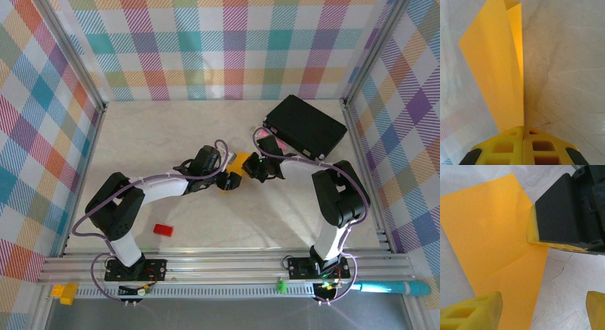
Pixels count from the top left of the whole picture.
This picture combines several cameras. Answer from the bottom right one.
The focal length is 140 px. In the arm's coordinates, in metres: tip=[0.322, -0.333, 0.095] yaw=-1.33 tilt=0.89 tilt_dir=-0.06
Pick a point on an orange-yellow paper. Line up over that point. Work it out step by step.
Orange-yellow paper: at (493, 240)
Going straight down, the gripper lands at: (523, 300)
Gap right in the image ~ -0.040 m
Gap up in the image ~ 0.065 m
Image right, in the arm's axes = (cos(yaw), sin(yaw)) = (cos(-1.33), sin(-1.33)) = (0.238, -0.971)
Image up, in the arm's axes = (-sin(yaw), cos(yaw)) = (0.971, 0.238)
Move = gap right * image right + gap up * image up = -0.040 * (0.238, -0.971) + 0.065 * (0.971, 0.238) = (0.054, 0.054) m
New position = tip + move = (0.322, -0.333) + (0.054, 0.054) = (0.376, -0.279) m
Distance to move = sqrt(0.054**2 + 0.054**2) = 0.076 m
Lined up to begin with (within 0.02 m)? 0.076 >= 0.02, so no
